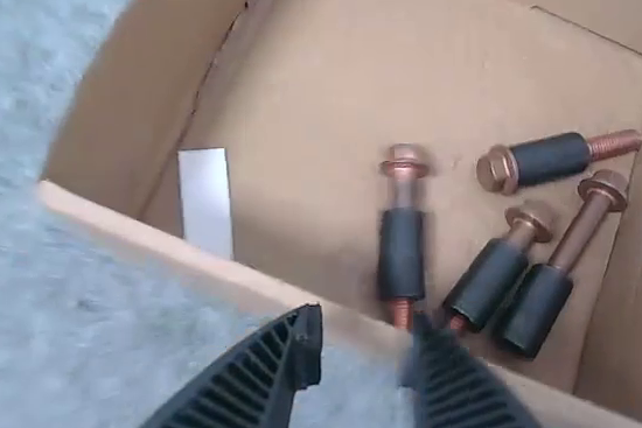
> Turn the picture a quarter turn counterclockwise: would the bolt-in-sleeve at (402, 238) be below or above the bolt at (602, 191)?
Below
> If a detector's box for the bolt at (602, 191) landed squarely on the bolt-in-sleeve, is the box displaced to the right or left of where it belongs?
Left
